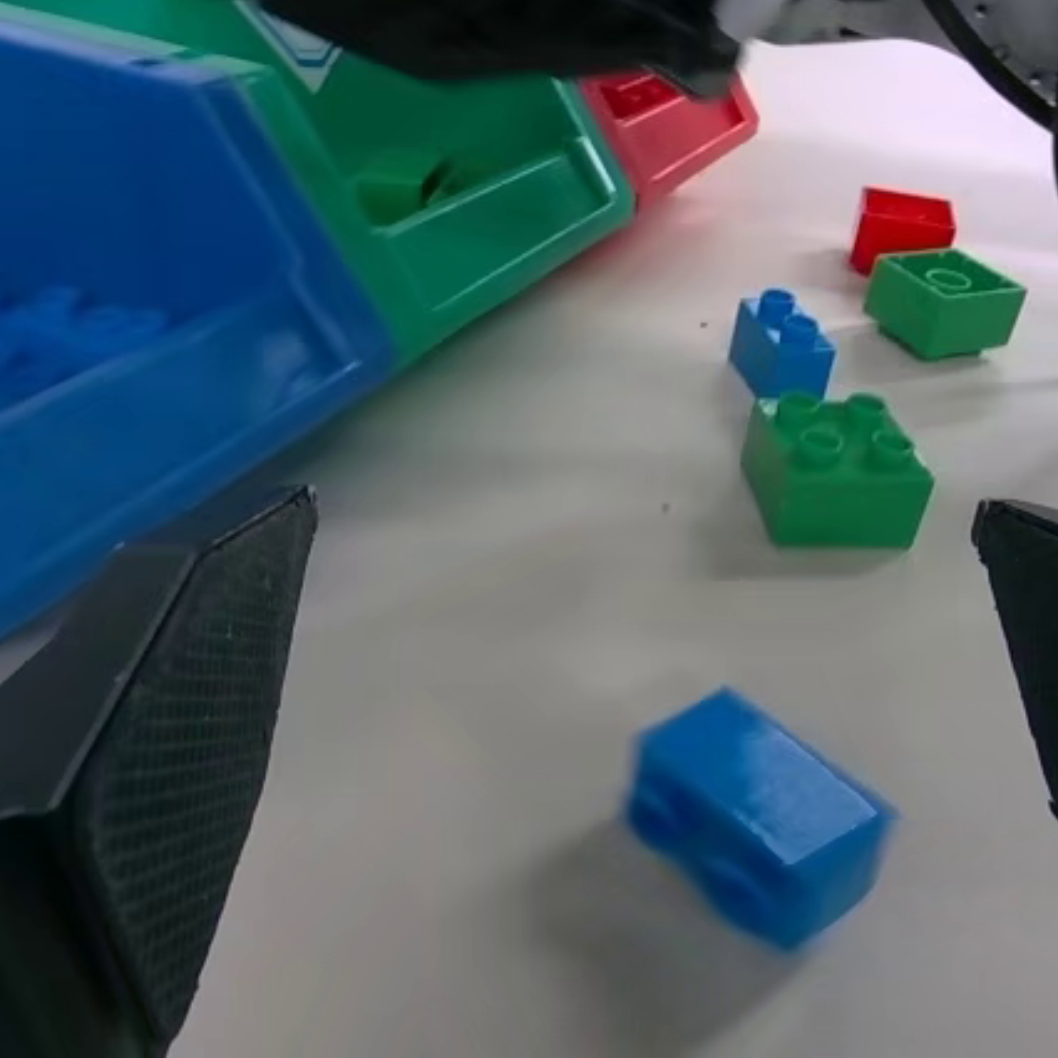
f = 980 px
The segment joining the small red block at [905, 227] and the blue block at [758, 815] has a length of 25.1 cm.
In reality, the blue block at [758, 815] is 2.6 cm wide.
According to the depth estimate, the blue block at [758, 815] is 13.7 cm from the camera.
